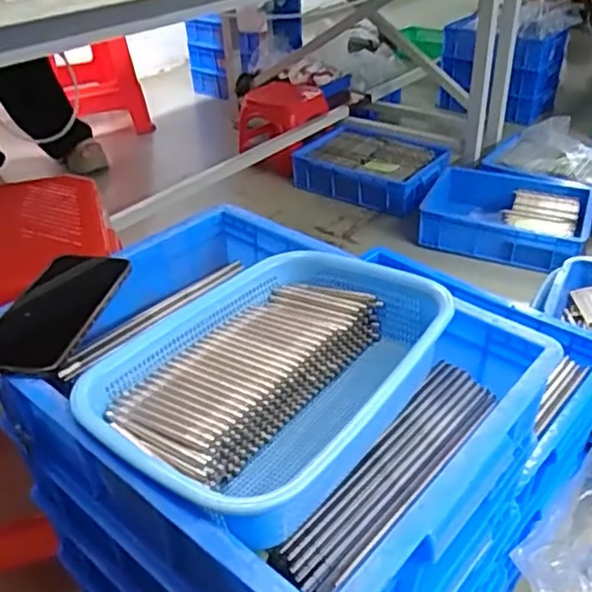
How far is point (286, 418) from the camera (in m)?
0.471
